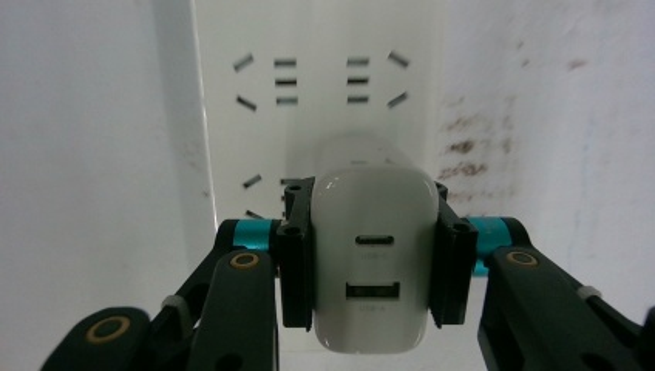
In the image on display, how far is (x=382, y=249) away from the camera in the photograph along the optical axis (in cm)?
8.2

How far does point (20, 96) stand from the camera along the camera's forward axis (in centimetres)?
14.2

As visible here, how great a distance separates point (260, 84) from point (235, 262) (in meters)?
0.070

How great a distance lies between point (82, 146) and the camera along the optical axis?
148mm

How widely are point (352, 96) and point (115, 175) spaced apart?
0.372 feet

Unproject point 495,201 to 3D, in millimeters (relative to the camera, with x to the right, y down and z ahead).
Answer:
(81, 8, 161)

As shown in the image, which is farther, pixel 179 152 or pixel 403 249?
pixel 179 152

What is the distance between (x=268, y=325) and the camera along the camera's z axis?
0.053 metres

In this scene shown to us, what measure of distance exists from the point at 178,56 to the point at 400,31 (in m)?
0.091

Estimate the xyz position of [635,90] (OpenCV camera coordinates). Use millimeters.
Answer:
(140, -43, 152)

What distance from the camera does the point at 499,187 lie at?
15.9 centimetres

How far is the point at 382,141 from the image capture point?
120 millimetres

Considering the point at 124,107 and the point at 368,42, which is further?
the point at 124,107

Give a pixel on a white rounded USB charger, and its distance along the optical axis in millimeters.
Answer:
(369, 255), 83 millimeters

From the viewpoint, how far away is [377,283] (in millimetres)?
85

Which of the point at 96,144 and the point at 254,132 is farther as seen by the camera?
the point at 96,144

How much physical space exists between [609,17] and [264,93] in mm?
151

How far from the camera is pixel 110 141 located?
0.148m
